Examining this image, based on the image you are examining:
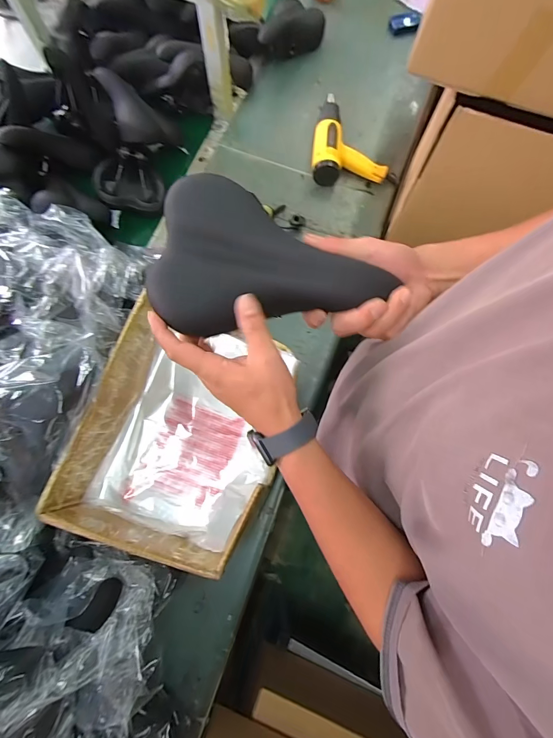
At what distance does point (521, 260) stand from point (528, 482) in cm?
16.8

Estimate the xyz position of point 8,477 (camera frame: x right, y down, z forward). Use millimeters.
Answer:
(-408, 165, 525)

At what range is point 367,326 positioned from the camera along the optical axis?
1.113 feet

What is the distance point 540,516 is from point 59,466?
593 mm

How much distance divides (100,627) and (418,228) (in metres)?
0.917

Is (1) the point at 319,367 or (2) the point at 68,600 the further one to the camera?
(1) the point at 319,367

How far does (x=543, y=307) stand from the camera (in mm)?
209

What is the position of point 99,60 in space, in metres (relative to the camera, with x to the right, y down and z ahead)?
(-0.459, -0.801, 0.896)

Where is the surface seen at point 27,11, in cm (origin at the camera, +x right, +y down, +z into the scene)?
(-65.3, -93.6, 90.3)

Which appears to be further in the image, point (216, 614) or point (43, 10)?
point (43, 10)

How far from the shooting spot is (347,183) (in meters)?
0.911

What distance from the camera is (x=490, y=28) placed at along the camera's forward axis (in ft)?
1.569

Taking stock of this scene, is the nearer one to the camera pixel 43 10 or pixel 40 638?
pixel 40 638

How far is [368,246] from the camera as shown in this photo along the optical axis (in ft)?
1.165

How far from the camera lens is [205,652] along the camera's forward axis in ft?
2.104

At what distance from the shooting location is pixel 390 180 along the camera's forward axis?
0.914 metres

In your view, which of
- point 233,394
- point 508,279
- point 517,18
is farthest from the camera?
point 517,18

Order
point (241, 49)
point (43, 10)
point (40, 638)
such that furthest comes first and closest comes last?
point (43, 10)
point (241, 49)
point (40, 638)

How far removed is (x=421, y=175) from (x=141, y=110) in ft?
2.235

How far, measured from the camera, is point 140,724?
0.543 m

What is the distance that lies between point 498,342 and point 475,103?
0.575 m

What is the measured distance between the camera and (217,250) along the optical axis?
328 millimetres

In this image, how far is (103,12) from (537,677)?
142.6 cm
